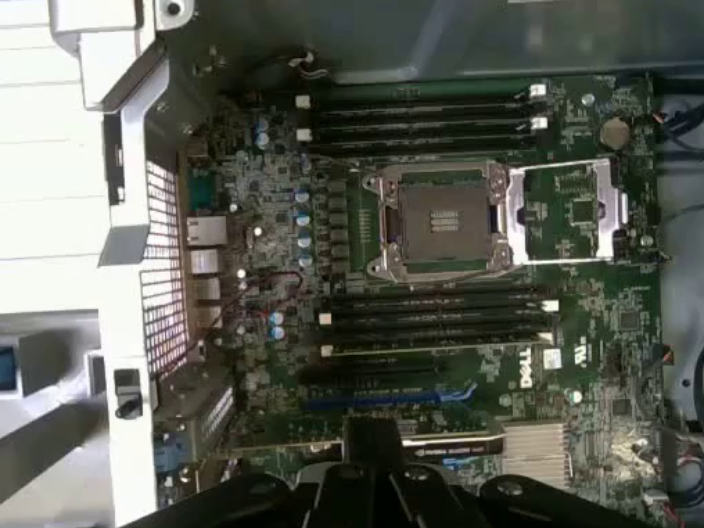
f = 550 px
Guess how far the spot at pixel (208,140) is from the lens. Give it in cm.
34.5
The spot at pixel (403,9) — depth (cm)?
24.9
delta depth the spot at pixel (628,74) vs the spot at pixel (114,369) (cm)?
16.0
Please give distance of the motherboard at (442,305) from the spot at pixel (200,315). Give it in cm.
15.4
